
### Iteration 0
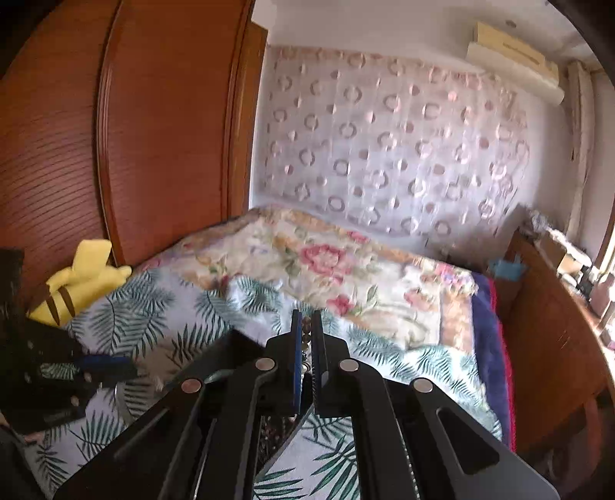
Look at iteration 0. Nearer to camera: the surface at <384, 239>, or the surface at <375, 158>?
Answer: I'd say the surface at <375, 158>.
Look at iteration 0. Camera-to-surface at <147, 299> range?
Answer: Estimated at 35 centimetres.

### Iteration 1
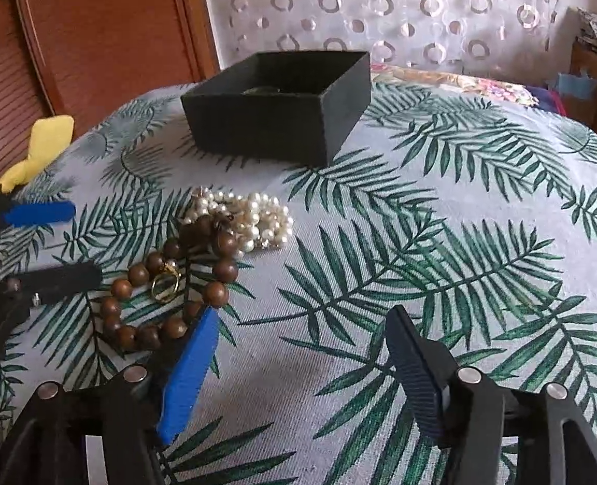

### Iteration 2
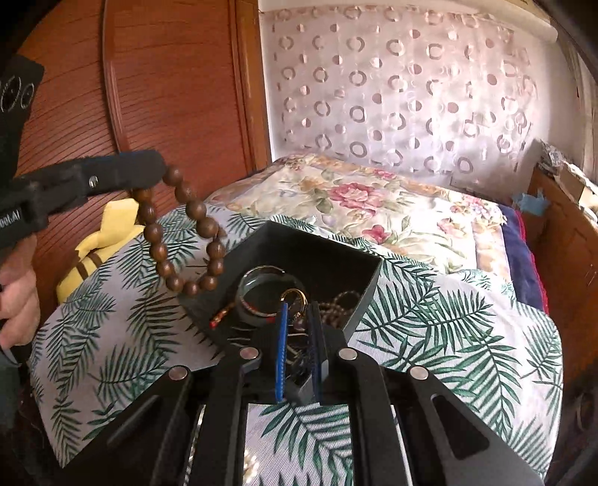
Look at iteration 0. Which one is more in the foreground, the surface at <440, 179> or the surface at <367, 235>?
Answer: The closer one is the surface at <440, 179>.
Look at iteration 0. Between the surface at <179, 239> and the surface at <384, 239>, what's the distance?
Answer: The distance is about 159 centimetres.
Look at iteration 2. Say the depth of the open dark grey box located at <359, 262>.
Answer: About 20 centimetres from the camera.
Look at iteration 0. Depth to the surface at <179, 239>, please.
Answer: Estimated at 105 centimetres.
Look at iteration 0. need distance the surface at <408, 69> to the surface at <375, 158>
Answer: Straight line: 84 centimetres.
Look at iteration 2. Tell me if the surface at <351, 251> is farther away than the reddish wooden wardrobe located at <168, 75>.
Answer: No
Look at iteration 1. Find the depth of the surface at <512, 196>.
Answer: It's 18 centimetres away.
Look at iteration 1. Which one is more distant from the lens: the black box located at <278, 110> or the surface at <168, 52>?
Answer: It would be the surface at <168, 52>.
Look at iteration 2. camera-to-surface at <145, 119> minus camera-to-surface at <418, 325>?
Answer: Close to 45 centimetres.
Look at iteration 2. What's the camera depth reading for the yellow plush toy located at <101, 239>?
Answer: The camera is 46 centimetres from the yellow plush toy located at <101, 239>.
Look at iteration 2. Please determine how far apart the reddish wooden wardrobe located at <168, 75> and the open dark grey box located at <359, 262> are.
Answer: It's about 104 centimetres.
